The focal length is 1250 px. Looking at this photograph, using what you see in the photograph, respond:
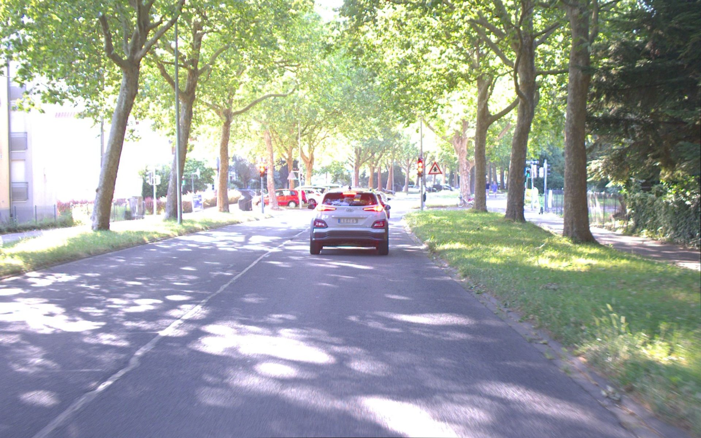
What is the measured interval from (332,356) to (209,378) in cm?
161

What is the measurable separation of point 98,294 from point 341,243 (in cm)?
1165

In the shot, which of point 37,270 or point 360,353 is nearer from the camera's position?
point 360,353

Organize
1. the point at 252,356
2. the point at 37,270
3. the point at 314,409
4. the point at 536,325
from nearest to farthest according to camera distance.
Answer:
the point at 314,409 < the point at 252,356 < the point at 536,325 < the point at 37,270

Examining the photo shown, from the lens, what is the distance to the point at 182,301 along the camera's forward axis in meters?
16.3

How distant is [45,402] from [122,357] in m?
2.26

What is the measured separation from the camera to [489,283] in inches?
738

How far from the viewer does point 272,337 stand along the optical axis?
40.9ft

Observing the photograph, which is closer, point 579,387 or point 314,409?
point 314,409

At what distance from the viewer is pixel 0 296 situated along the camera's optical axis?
17.0 meters

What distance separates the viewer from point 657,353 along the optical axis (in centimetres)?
1016

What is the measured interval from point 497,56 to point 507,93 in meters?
14.1

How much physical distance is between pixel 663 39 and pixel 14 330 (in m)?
21.0

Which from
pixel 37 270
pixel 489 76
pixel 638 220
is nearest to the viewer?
pixel 37 270

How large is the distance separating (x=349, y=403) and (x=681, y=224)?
36725 millimetres

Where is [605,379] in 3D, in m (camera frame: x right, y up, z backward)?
(2.02, -1.28, -9.81)

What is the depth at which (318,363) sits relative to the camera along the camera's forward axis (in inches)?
421

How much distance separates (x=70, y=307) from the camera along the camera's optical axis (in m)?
15.5

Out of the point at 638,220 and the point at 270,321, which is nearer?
the point at 270,321

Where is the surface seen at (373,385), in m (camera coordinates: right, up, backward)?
(0.20, -1.30, -9.60)

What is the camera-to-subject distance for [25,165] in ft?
225

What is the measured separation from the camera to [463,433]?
7.82 metres

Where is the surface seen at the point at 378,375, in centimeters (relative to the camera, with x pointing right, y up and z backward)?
(25, -130, -1016)
